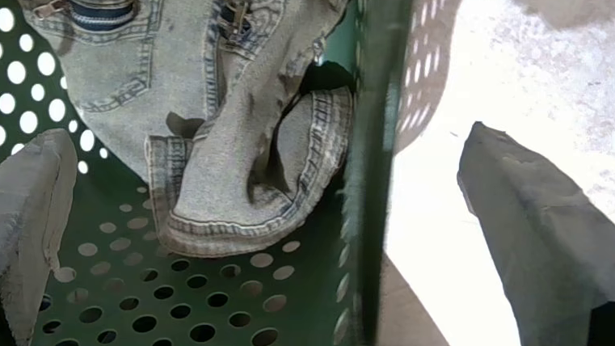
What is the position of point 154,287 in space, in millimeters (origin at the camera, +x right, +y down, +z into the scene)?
(-102, 76, 334)

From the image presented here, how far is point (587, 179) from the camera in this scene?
0.443 meters

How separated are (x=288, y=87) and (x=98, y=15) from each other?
0.140 metres

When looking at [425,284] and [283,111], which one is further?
[425,284]

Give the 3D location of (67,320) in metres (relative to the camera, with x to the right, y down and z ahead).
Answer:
(-0.149, 0.092, 0.303)

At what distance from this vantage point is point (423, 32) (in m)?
0.412

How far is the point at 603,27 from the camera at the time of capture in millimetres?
401

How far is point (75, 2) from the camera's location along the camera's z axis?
0.327 m

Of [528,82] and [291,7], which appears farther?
[528,82]

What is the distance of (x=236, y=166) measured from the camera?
30.1 centimetres

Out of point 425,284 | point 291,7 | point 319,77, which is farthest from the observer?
point 425,284

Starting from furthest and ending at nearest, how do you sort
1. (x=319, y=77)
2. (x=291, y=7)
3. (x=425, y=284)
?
(x=425, y=284), (x=319, y=77), (x=291, y=7)

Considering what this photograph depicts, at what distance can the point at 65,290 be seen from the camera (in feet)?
1.070

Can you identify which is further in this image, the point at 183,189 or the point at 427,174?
the point at 427,174

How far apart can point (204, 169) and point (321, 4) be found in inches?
4.76

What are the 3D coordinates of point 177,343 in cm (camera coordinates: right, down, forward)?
(-7.6, 9.8, 29.1)

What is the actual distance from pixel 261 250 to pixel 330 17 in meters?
0.162

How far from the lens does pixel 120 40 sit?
363mm

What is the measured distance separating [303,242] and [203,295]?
7.8cm

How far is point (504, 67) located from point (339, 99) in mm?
144

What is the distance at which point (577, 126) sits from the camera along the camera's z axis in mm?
428

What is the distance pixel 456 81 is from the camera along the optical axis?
0.424m

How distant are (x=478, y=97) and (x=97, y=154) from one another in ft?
1.038
